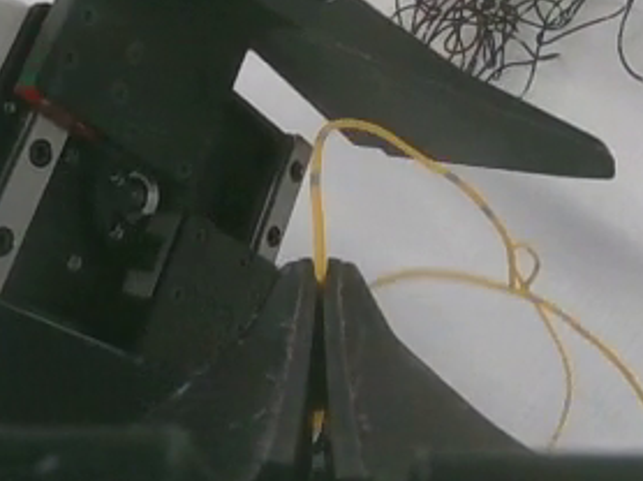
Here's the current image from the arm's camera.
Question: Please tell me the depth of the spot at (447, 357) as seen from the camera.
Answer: about 43.6 cm

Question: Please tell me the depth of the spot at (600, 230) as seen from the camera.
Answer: about 41.4 cm

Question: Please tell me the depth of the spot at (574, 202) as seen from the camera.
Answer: about 42.4 cm

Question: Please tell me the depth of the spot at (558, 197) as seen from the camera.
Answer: about 42.9 cm

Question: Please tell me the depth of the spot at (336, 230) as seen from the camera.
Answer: about 48.9 cm

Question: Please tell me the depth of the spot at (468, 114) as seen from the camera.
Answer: about 22.1 cm

